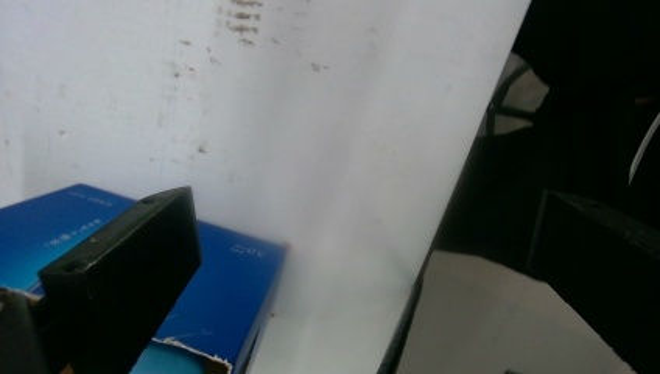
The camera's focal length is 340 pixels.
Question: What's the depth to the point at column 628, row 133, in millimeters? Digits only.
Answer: 391

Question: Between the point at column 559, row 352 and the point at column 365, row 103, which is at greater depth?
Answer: point at column 559, row 352

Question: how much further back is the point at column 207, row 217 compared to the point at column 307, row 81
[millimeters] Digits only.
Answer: 52

